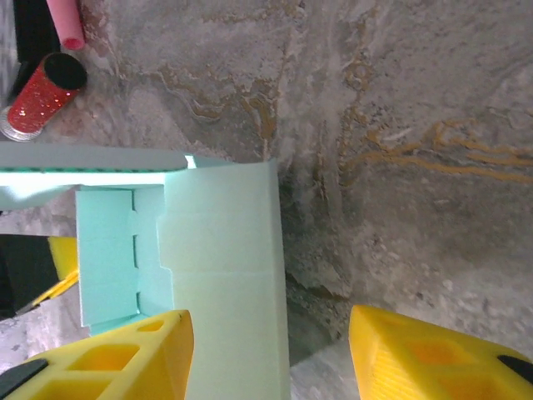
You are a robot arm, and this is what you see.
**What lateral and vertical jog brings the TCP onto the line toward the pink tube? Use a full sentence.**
Lining up the fingers on the pink tube means moving them 7.9 inches to the left and 3.9 inches up.

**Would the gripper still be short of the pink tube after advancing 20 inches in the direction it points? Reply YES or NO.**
NO

